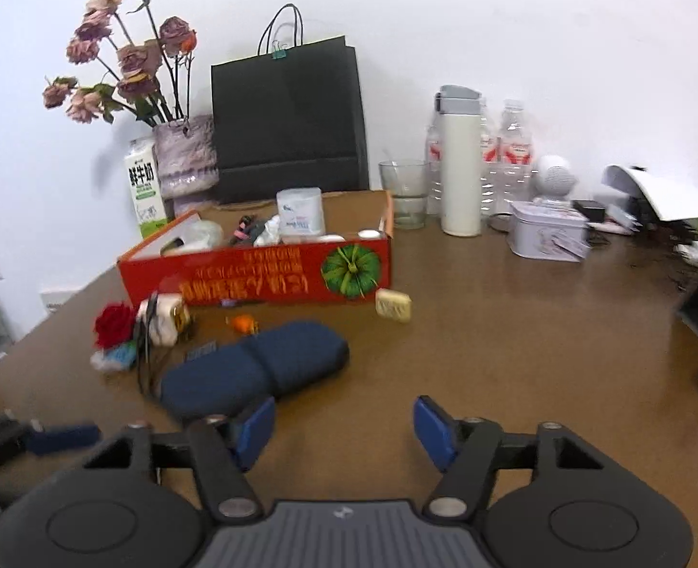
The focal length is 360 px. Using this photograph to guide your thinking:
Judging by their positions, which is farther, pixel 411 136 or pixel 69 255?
pixel 69 255

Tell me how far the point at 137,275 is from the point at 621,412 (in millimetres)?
504

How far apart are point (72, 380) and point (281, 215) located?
368mm

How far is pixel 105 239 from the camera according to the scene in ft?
2.742

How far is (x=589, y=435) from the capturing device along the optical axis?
0.185 metres

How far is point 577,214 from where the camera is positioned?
42.3 cm

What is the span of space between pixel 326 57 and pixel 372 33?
142 millimetres

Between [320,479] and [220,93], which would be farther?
[220,93]

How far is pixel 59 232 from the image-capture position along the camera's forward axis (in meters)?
0.855

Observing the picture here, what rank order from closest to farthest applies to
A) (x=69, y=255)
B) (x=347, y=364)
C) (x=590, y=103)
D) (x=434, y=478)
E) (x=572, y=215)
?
(x=434, y=478) < (x=347, y=364) < (x=572, y=215) < (x=590, y=103) < (x=69, y=255)

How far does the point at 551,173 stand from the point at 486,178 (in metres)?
0.121

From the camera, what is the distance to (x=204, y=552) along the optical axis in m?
0.039

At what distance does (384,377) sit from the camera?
26.4 centimetres

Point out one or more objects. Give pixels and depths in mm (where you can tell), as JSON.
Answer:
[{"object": "tin", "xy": [547, 230], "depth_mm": 428}, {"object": "navy pouch", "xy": [253, 370], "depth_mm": 231}, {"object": "glass", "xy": [405, 193]}, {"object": "black paper bag", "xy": [288, 119], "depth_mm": 540}, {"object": "milk carton", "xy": [143, 189], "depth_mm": 638}, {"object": "white thermos", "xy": [458, 162], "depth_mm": 491}]

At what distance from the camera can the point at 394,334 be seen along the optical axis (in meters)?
0.316

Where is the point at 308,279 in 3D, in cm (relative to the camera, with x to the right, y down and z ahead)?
(-4.1, -0.4, 36.3)

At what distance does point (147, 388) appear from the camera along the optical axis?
0.268 m

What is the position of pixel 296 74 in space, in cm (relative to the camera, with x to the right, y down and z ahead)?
(-8.4, -34.2, 50.7)
